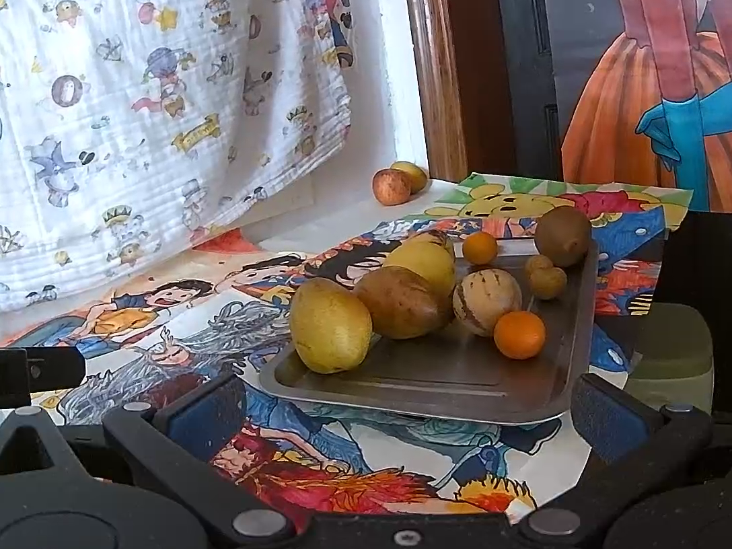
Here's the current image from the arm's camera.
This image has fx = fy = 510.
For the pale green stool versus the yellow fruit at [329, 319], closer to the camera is the yellow fruit.
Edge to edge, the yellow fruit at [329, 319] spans 5.5 centimeters.
